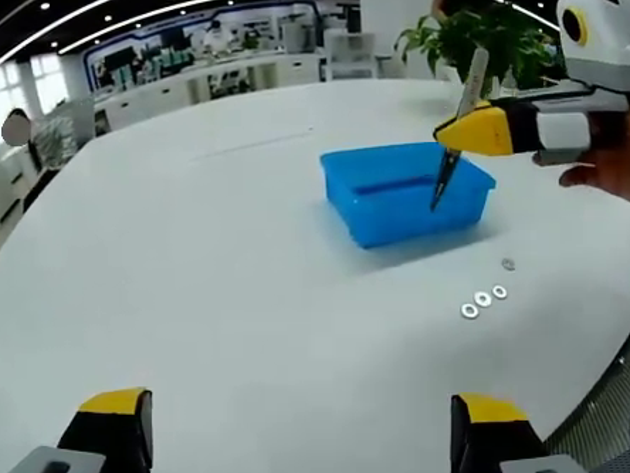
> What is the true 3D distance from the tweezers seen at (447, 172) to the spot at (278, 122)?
Approx. 20 inches.
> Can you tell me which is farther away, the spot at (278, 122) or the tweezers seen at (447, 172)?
The spot at (278, 122).
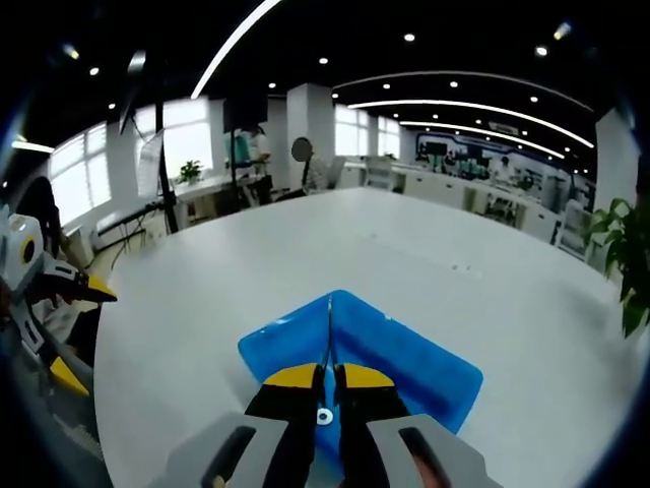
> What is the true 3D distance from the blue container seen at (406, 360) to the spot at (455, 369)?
Approx. 2 inches.
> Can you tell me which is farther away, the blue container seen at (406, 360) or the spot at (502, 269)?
The spot at (502, 269).
